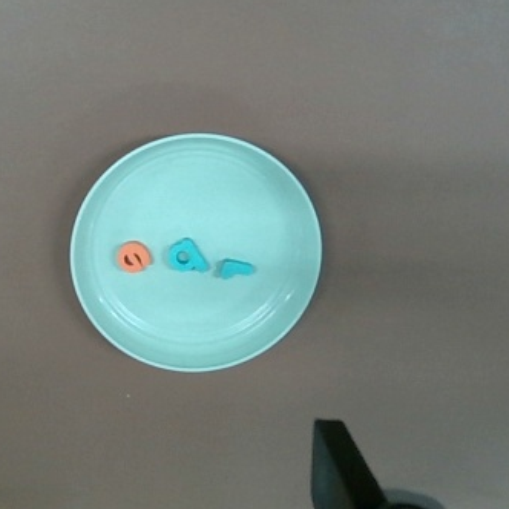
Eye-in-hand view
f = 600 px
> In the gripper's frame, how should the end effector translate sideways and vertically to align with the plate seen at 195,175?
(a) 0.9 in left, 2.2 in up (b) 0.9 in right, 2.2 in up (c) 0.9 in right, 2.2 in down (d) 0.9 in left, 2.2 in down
(b) 0.9 in right, 2.2 in up
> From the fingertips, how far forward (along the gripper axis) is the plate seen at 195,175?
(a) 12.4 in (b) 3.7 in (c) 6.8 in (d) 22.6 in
(a) 12.4 in
